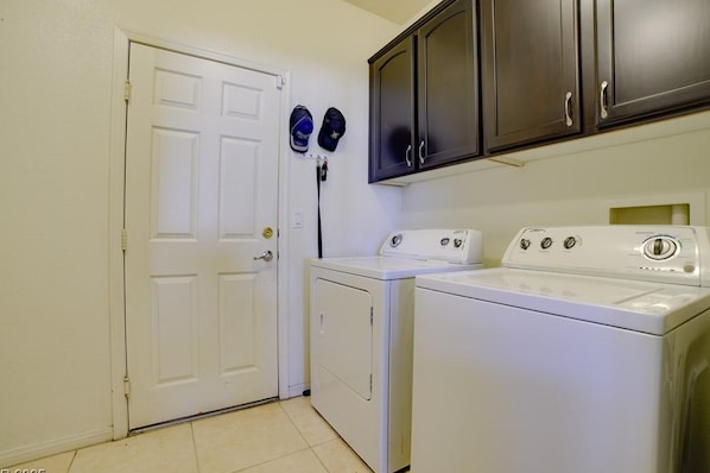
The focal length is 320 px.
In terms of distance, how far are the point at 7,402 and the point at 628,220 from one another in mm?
2843

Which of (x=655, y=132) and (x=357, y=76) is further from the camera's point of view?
(x=357, y=76)

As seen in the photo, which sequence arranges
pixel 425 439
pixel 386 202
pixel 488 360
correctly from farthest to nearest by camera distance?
pixel 386 202 > pixel 425 439 > pixel 488 360

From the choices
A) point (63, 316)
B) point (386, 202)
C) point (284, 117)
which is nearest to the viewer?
point (63, 316)

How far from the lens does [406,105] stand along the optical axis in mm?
2008

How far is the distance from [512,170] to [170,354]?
2122 mm

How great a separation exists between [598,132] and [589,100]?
124 millimetres

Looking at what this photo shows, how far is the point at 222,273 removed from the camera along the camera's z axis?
6.23 ft

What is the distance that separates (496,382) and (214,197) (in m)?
1.67

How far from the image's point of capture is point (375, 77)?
230cm

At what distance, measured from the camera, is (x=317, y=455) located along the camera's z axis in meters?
1.53

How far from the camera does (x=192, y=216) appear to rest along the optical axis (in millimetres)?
1816

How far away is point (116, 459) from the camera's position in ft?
4.93

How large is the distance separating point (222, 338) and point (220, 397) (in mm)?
344

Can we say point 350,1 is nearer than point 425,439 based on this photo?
No

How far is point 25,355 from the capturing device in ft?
4.85

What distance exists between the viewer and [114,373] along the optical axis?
164cm

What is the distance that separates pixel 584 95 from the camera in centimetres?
118

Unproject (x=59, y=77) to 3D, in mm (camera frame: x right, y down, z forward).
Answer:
(-1372, -737, 1521)

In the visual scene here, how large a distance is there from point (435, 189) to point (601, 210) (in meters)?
1.01

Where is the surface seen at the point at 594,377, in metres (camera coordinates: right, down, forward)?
(0.52, 0.31, 0.70)

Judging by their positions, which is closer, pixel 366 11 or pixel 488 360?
pixel 488 360

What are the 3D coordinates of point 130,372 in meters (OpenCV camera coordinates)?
(-1.16, 0.70, 1.68)
